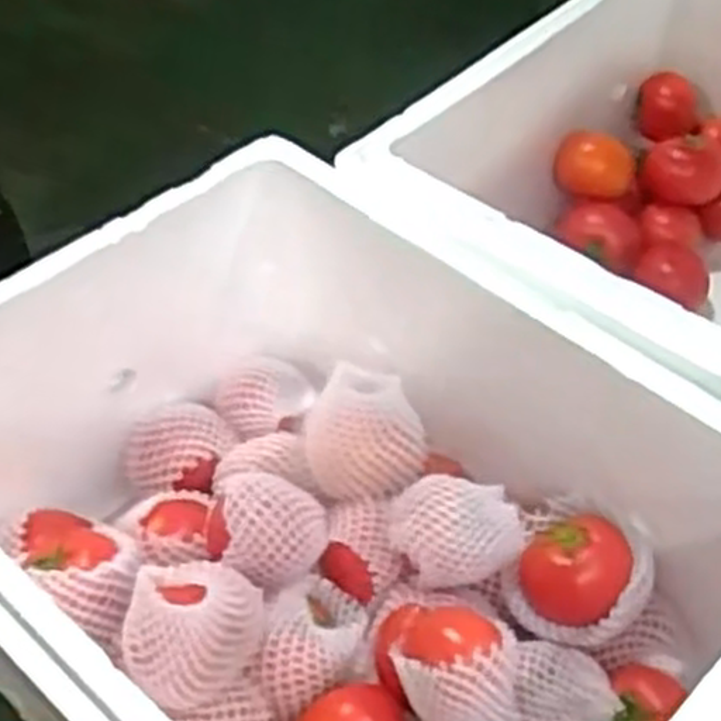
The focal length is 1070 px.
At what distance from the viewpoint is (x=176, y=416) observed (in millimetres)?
818

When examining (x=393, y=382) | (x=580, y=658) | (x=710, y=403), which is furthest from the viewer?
(x=393, y=382)

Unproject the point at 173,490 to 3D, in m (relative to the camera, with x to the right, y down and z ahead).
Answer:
(-0.133, 0.094, 0.793)

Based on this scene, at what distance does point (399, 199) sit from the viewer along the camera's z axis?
2.416 feet

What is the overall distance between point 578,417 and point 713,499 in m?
0.10

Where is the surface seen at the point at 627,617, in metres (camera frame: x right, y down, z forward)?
(0.170, 0.164, 0.665)

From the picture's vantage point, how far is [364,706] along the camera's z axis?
664mm

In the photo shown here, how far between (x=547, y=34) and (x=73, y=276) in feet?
1.48

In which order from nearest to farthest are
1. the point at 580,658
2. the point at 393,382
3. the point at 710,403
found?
1. the point at 710,403
2. the point at 580,658
3. the point at 393,382

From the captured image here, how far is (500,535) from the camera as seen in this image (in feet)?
2.26

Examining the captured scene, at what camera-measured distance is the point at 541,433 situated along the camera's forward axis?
0.71 m

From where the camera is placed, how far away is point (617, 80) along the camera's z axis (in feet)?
3.29

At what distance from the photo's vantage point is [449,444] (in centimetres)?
80.0

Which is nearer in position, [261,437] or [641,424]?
[641,424]

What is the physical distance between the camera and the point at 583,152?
0.95 m

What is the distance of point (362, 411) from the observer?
2.408 ft

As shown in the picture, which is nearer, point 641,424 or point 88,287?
point 641,424

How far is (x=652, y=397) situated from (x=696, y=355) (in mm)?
42

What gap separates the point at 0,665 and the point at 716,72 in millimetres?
826

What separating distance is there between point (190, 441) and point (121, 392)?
0.198ft

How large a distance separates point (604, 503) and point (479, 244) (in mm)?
192

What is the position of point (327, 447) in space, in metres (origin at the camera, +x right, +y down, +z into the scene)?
(-0.022, 0.060, 0.746)

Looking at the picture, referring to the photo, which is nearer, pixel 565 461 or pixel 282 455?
pixel 565 461
